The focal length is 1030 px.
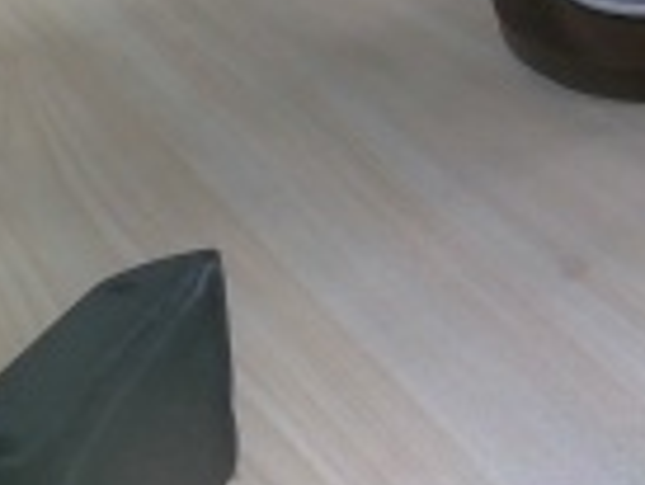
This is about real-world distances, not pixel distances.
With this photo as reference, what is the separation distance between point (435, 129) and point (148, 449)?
0.588 feet

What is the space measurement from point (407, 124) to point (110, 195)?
0.08 meters

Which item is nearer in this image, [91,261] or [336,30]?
[91,261]

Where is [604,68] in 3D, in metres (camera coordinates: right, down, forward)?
(0.066, -0.041, 0.230)

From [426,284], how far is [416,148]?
47mm

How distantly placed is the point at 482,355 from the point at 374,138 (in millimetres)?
82

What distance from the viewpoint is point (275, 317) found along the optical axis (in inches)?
8.83

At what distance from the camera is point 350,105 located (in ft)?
0.90

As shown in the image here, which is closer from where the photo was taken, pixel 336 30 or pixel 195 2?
pixel 336 30

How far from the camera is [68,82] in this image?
334mm

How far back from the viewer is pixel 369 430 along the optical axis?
19.2cm

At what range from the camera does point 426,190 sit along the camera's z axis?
9.31 inches

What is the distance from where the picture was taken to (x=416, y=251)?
0.22 meters

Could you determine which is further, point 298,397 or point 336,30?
point 336,30

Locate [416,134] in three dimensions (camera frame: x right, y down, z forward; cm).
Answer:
(2.4, -2.7, 25.3)

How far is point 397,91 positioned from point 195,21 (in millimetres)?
93

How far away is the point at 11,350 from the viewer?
24.8 cm

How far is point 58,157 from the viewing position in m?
0.30

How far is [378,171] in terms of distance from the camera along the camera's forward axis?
0.25 meters

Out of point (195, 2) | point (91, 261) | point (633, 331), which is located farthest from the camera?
point (195, 2)

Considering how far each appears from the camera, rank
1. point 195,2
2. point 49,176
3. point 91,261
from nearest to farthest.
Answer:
1. point 91,261
2. point 49,176
3. point 195,2

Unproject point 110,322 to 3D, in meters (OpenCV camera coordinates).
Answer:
(-0.017, 0.007, 0.088)

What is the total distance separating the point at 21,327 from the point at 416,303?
0.10m
